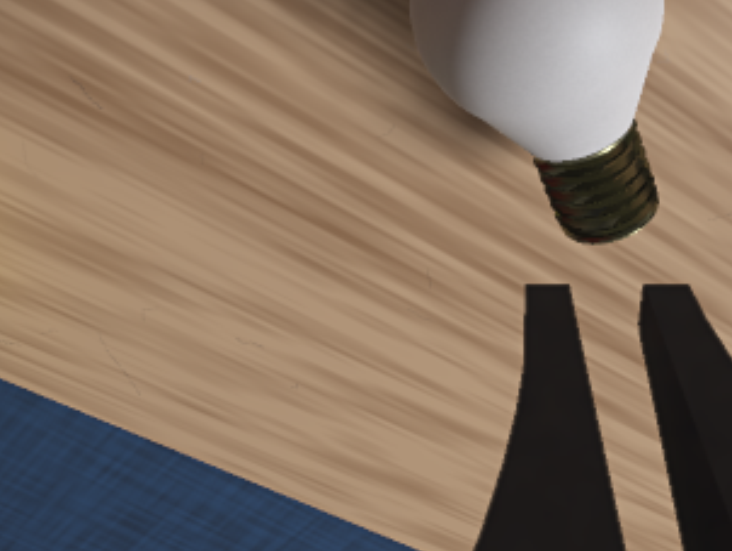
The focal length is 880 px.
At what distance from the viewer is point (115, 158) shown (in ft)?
0.793

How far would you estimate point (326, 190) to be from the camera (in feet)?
0.802

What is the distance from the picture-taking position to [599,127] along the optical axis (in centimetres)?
17.9

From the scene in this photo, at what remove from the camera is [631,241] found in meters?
0.250

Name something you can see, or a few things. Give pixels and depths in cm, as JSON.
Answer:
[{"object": "bulb", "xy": [549, 37], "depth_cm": 15.7}]

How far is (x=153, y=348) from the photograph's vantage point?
28.4 cm
